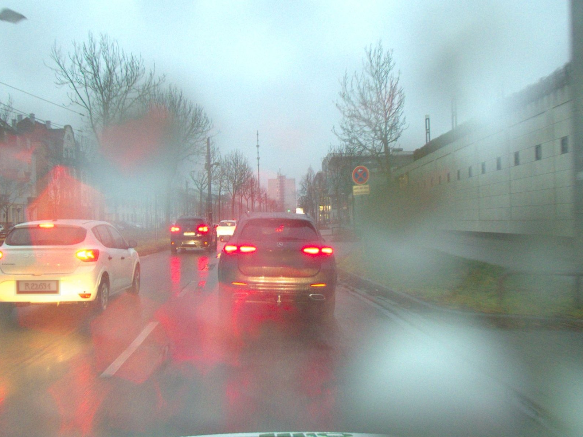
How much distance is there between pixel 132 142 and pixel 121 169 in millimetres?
38646

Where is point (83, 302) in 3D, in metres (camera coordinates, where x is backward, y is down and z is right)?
(-8.51, 1.17, -3.03)

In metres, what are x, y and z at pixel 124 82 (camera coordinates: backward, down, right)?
(-25.33, -5.64, -7.24)

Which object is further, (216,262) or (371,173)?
(371,173)

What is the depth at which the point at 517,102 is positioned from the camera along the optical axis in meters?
28.5

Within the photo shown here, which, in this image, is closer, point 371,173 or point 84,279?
point 84,279

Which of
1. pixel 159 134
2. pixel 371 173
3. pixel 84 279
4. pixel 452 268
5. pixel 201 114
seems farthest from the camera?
pixel 201 114

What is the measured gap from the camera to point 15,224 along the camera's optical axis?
8.78m

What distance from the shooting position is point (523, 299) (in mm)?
8468

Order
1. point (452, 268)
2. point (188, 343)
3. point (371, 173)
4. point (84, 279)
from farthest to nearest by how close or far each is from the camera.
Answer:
1. point (371, 173)
2. point (452, 268)
3. point (84, 279)
4. point (188, 343)

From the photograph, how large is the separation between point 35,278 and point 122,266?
85.7 inches

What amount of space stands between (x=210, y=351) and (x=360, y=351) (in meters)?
2.08

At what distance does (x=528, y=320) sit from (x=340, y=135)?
12.5 metres

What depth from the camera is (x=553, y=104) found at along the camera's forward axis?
23488 millimetres

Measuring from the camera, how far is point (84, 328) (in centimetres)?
842

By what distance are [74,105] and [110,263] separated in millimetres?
15463

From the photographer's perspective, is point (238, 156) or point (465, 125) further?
point (465, 125)

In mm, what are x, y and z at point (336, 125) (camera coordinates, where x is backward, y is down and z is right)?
(-19466, -2929, 1484)

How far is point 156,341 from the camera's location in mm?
7477

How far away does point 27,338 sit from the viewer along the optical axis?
8232 mm

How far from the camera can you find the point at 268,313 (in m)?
8.23

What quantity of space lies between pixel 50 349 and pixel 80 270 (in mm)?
1141

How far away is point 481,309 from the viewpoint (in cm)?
856
